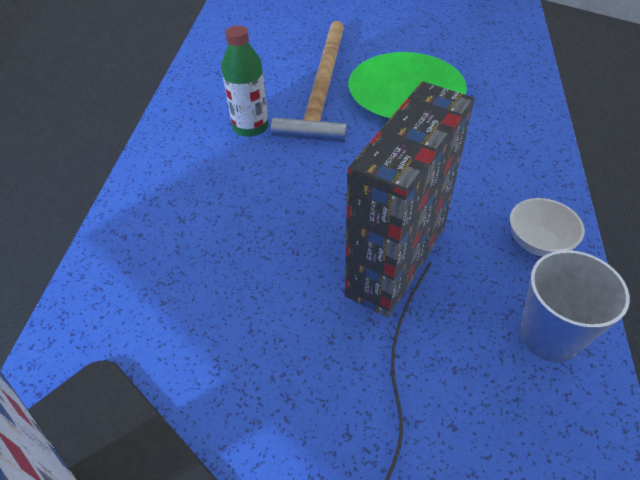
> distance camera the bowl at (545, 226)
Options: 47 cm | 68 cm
68 cm
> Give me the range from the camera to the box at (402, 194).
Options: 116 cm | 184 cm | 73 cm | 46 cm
46 cm
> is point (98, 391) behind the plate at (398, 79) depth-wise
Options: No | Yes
No
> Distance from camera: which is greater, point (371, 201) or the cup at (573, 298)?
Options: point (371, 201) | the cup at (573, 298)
the cup at (573, 298)
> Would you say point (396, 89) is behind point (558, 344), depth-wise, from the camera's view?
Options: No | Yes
Yes
